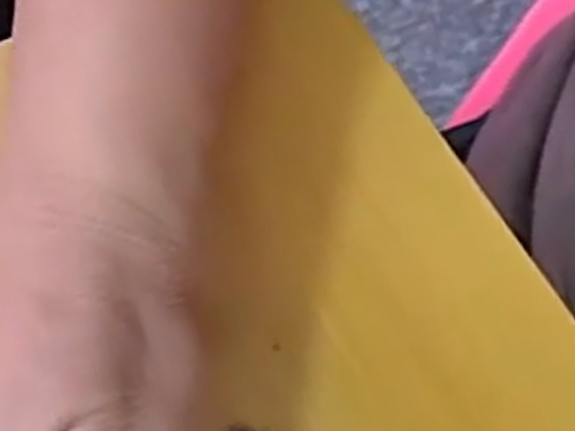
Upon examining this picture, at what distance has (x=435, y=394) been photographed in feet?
0.933

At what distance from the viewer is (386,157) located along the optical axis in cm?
29.6

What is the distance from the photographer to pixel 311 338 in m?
0.279

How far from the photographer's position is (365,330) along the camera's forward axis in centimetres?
28.4

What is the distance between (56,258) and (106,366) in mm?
29

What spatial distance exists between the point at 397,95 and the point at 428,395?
0.262 ft

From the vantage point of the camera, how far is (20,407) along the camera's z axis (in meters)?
0.188

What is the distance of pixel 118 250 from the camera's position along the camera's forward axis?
219 millimetres

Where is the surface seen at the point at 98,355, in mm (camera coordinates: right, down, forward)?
(-34, 25, 199)

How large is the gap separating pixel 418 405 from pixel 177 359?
0.090 m

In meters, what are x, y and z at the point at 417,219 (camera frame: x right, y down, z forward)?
(0.033, 0.001, 0.296)

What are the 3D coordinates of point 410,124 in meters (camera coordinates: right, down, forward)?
(0.033, -0.024, 0.302)

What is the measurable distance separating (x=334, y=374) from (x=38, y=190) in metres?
0.093

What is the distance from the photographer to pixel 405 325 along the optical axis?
0.287 metres

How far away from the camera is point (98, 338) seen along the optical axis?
20.2cm

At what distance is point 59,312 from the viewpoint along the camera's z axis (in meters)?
0.205
